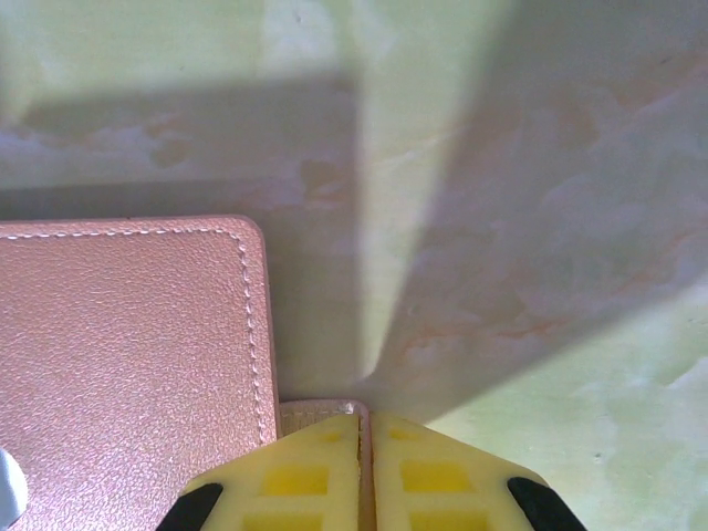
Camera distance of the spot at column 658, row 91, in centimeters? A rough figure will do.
8 cm.

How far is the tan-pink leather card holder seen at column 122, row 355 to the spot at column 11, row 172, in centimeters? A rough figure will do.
4 cm

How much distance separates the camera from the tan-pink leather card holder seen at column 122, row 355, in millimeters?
86 mm from the camera.

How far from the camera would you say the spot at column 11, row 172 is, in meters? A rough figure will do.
About 0.08 m.

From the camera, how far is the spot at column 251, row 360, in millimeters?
It's roughly 87 mm from the lens.

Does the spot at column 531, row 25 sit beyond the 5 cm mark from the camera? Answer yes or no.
yes

